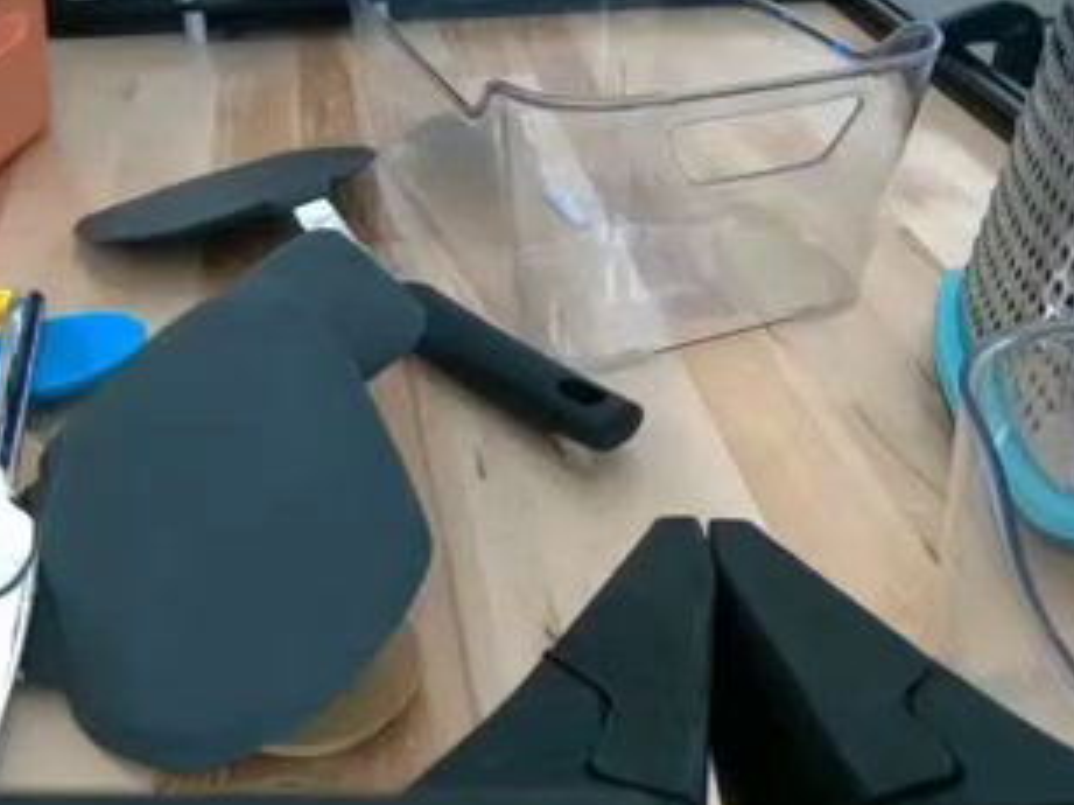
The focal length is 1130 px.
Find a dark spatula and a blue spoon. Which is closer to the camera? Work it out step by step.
Dark spatula: at (236, 544), depth ≈ 27.8 cm
Blue spoon: at (89, 344), depth ≈ 38.9 cm
Depths: 27.8 < 38.9
Closer to the camera: dark spatula
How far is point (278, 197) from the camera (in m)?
0.45
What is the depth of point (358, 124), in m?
0.58
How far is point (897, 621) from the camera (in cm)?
31.8
